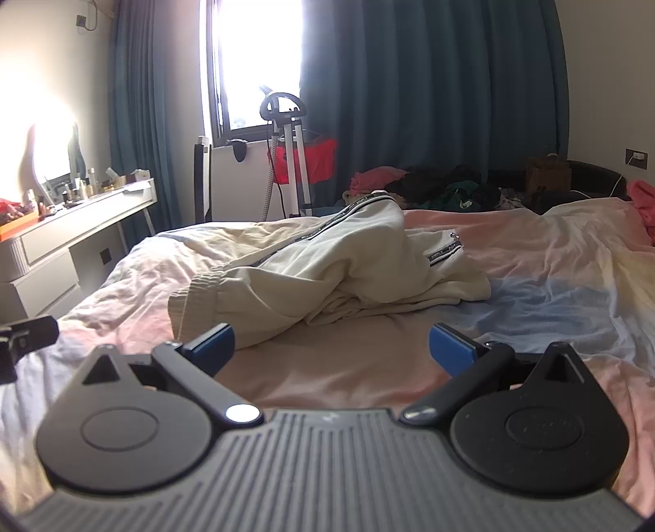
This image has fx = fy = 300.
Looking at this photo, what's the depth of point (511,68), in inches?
51.0 inches
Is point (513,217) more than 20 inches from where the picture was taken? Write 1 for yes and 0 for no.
1
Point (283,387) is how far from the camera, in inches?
12.3 inches
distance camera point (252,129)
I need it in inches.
68.5 inches
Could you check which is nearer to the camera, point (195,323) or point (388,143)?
point (195,323)
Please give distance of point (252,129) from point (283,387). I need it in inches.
68.9 inches
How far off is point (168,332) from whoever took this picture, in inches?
15.9 inches
